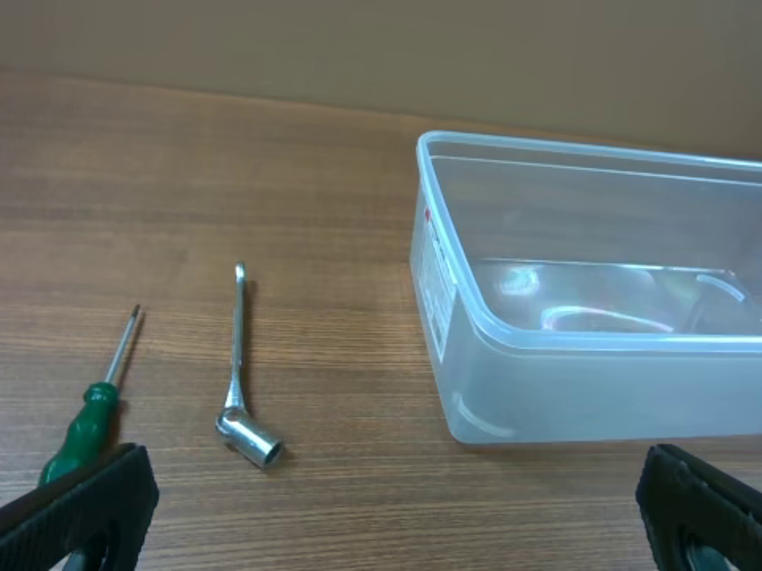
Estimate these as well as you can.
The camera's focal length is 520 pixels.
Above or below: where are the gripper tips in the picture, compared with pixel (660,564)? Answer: Above
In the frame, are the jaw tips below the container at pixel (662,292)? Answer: Yes
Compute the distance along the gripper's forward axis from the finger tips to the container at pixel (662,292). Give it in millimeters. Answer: 299 millimeters
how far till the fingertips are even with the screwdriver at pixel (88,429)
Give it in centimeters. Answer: 11.5 centimeters
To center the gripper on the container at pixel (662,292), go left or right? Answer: Right
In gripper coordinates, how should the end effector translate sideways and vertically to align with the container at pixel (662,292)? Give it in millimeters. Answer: Right by 211 millimeters, down by 114 millimeters
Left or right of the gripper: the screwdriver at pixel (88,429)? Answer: Left
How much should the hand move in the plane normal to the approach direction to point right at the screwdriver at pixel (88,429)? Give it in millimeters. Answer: Left by 147 millimeters, down by 94 millimeters
